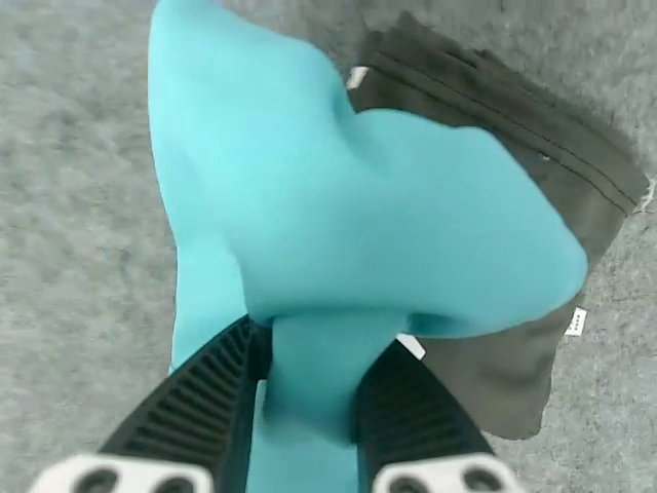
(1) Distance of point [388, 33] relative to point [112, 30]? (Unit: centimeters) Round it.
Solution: about 13 centimeters
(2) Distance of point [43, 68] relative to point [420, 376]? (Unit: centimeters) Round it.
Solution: about 22 centimeters
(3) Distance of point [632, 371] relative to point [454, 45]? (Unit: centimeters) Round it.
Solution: about 21 centimeters
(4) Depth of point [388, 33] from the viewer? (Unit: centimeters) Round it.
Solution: about 22 centimeters
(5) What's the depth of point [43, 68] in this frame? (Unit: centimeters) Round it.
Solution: about 21 centimeters
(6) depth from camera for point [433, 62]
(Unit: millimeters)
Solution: about 221 millimeters
